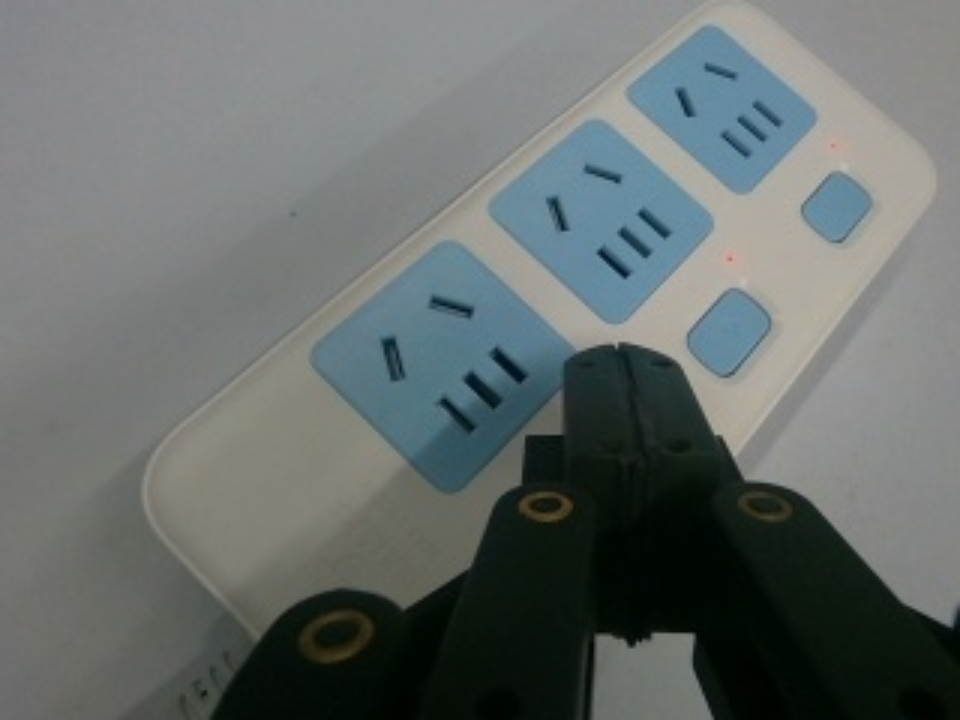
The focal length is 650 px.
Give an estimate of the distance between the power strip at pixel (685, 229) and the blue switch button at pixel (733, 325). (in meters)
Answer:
0.022 m.
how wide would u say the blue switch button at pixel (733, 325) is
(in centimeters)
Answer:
1.1 cm.
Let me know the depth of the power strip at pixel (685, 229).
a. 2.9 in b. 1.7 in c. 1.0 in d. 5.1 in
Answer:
d.
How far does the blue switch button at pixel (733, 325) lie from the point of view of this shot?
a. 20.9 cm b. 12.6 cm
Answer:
b.
